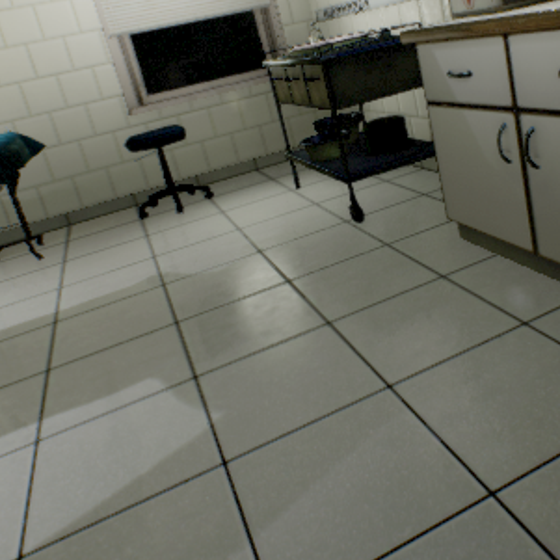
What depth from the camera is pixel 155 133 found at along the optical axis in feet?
13.8

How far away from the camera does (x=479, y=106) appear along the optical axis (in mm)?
2051

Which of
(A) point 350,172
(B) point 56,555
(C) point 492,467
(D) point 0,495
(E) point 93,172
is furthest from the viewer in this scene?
(E) point 93,172

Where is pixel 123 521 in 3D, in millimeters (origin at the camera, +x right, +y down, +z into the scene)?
(-364, 568, 1630)

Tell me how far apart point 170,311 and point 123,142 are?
2.42 m

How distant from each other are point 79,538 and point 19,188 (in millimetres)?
3567

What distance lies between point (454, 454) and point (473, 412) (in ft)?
0.52

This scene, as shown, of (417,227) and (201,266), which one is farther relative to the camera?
(201,266)

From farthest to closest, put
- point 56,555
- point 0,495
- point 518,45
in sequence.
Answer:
point 0,495 → point 518,45 → point 56,555

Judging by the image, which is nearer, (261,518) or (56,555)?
(261,518)

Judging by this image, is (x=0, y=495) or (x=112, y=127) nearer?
(x=0, y=495)

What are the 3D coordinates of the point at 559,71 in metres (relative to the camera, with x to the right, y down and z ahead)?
(0.81, -0.60, 1.57)

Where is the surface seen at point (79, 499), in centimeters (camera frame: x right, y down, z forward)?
(-51, 55, 176)

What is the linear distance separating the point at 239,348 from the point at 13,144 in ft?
3.73

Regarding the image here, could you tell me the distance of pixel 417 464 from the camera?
149 centimetres

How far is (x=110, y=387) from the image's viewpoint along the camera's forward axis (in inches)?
89.2

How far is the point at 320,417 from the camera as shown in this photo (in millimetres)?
1764

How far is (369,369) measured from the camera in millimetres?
1909

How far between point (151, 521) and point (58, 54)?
3797 mm

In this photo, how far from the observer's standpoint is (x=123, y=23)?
14.4 ft

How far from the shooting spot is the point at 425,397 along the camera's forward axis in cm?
171

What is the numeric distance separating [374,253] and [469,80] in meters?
0.95

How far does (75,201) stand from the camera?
15.6 feet
